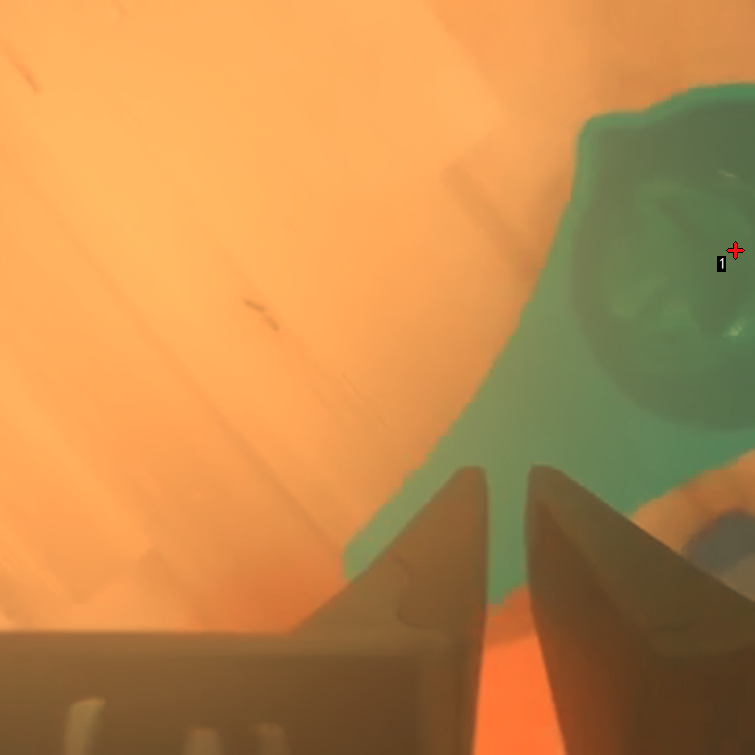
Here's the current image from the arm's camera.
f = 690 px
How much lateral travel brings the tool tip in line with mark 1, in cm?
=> 5 cm to the right
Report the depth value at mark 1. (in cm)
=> 15 cm
